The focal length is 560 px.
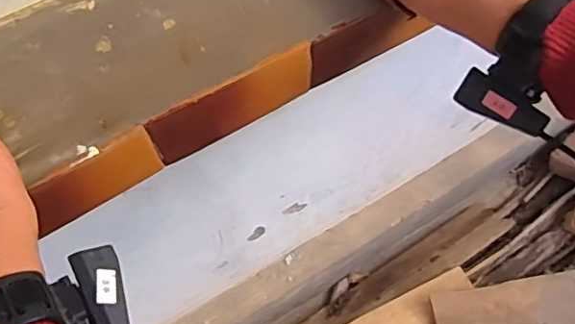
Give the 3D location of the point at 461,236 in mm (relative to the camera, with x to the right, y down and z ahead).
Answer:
(408, 174, 1301)

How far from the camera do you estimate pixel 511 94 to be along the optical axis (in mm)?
407

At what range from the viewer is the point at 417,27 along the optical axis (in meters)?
0.489

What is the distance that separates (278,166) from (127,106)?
1.268 ft

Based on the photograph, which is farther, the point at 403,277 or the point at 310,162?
the point at 403,277

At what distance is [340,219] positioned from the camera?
114.8 cm

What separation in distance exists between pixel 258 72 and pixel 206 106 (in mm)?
50

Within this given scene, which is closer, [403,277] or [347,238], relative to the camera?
[347,238]

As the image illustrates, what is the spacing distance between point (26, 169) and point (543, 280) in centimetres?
104.5

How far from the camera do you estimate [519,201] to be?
4.313ft

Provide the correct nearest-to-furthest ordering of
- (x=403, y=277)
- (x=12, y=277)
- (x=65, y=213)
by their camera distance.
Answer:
(x=12, y=277) → (x=65, y=213) → (x=403, y=277)

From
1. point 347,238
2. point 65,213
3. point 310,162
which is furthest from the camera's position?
point 347,238

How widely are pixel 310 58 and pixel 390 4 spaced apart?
0.265ft

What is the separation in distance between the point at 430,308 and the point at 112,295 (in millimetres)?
873

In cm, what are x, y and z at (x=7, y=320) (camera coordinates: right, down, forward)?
(-15.6, 8.9, 32.4)

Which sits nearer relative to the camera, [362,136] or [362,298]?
[362,136]

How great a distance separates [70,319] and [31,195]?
3.64 inches

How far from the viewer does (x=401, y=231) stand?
4.277ft

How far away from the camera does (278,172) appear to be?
828 millimetres

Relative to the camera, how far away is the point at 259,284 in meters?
1.096

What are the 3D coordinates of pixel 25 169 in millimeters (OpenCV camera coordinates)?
(-190, 6, 423)

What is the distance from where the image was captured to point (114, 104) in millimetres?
443

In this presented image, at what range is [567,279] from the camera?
3.714ft
